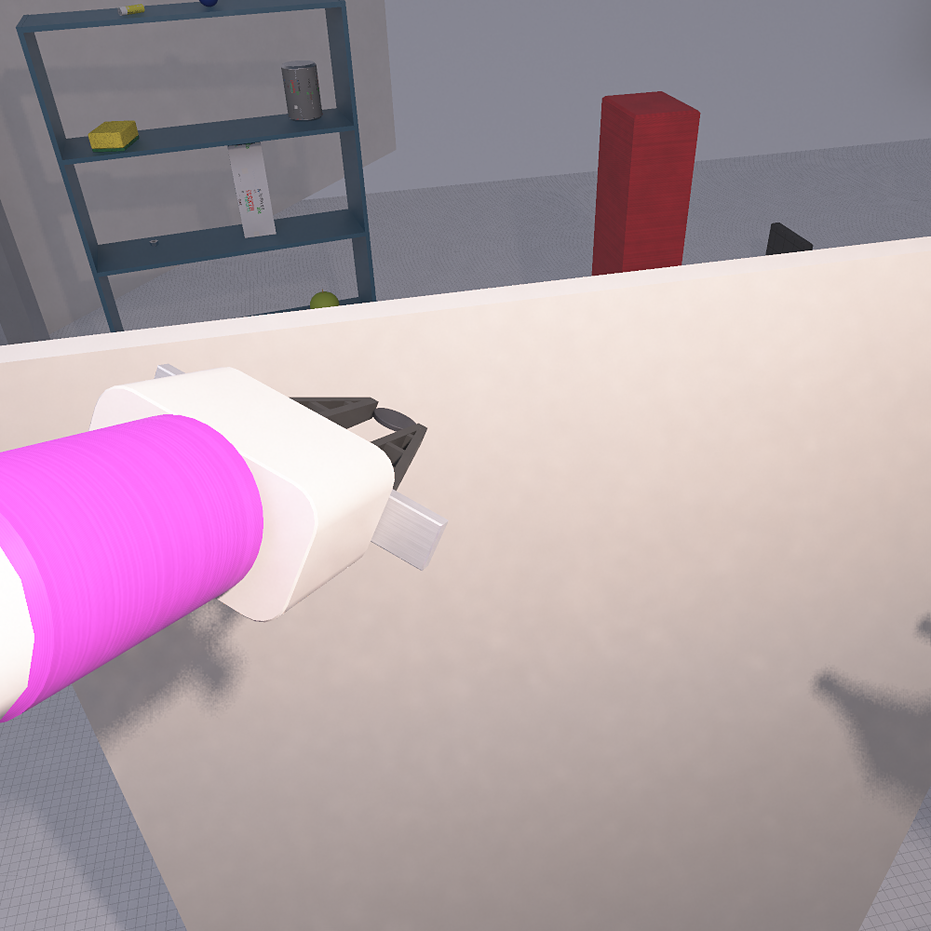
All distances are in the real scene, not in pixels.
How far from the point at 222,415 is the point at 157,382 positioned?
0.067 ft

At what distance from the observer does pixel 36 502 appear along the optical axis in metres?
0.15

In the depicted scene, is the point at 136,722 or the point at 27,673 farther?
the point at 136,722

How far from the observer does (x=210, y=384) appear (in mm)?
234

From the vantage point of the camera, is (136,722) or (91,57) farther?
(91,57)

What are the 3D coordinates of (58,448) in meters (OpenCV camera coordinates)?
(-0.081, -0.003, 0.166)

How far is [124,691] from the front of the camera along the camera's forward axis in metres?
0.55

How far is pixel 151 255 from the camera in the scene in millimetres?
1825

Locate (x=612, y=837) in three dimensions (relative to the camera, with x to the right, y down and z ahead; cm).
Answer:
(13.9, 35.3, 79.2)

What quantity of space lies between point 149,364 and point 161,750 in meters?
0.31

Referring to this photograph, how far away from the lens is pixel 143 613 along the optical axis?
0.544ft

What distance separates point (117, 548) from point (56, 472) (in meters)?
0.02

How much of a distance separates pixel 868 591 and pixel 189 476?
616 millimetres

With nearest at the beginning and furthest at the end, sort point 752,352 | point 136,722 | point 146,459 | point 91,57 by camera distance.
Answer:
point 146,459 → point 752,352 → point 136,722 → point 91,57

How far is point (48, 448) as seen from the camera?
16.5 centimetres

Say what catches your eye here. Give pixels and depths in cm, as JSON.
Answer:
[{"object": "coin", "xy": [392, 419], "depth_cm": 32.9}]

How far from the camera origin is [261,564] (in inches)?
8.21

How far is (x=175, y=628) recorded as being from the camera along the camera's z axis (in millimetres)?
532
